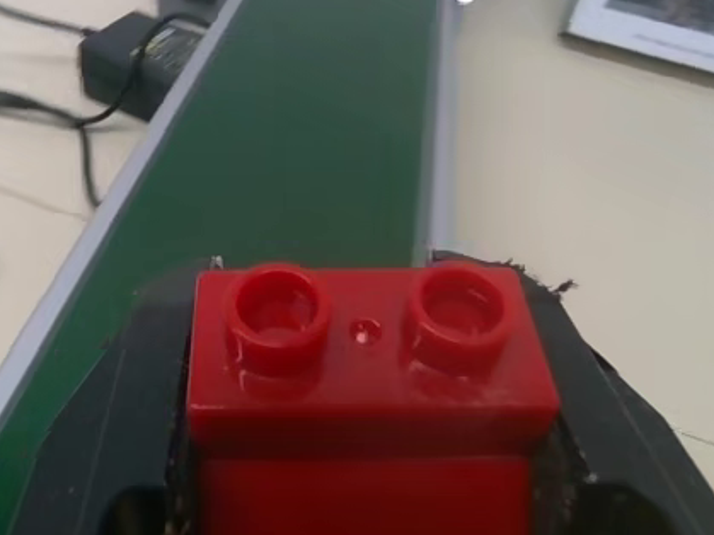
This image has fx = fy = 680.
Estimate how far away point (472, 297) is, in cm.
7.1
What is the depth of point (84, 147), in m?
0.332
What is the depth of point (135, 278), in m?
0.171
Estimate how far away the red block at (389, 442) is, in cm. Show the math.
Physical size ≈ 3.4 cm
Opposite edges: (193, 442), (537, 442)
Size in pixels = 537 - 193 = 344 px
Distance from the camera = focal length · physical size / size in pixels = 680 · 3.4 / 344 = 6.7 cm
